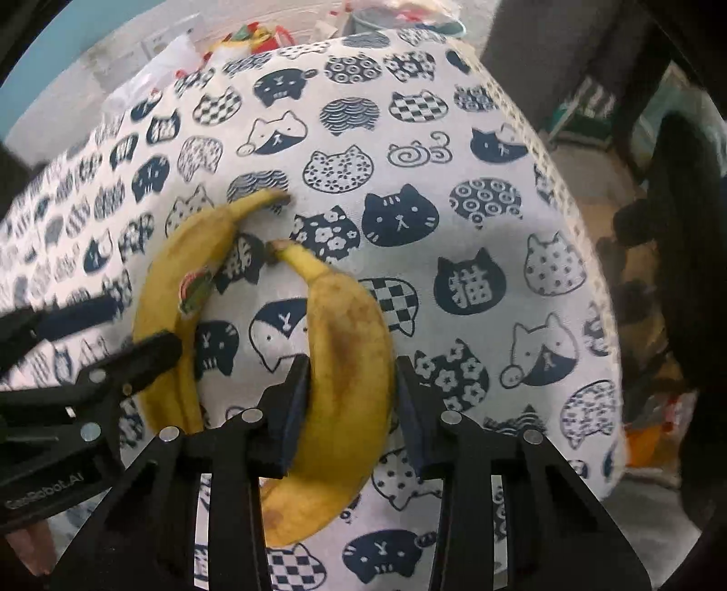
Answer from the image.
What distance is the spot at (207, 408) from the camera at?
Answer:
Approximately 13.0 cm.
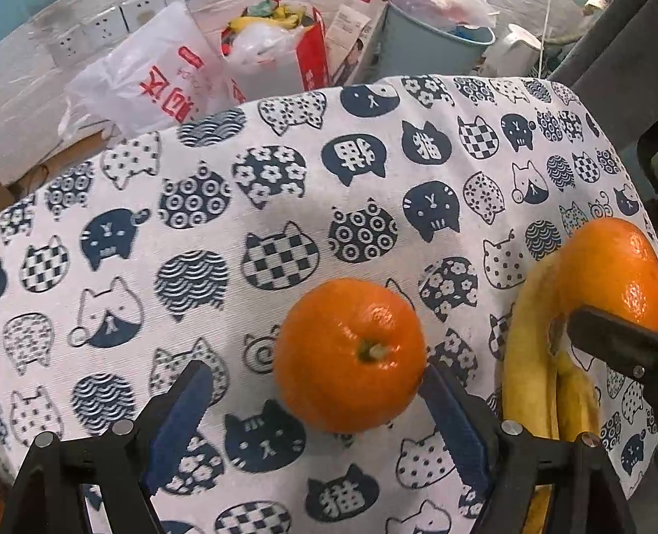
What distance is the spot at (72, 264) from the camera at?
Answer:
Approximately 13.4 cm.
